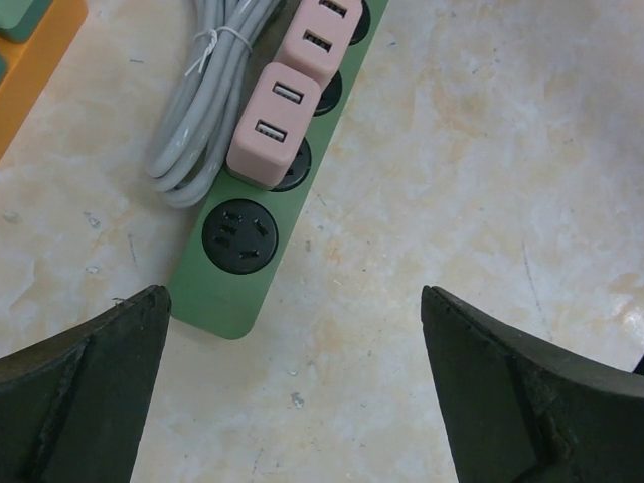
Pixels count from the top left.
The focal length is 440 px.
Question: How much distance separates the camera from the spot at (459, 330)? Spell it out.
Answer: twelve centimetres

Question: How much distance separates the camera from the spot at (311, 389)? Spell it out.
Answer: twenty-four centimetres

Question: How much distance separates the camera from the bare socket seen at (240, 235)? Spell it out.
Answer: twenty-one centimetres

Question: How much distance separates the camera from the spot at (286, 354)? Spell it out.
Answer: twenty-four centimetres

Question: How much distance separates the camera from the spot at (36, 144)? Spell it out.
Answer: twenty-one centimetres

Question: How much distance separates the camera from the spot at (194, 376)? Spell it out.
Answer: twenty-two centimetres

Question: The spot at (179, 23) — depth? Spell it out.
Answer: twenty-four centimetres

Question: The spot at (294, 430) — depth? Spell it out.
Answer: twenty-four centimetres

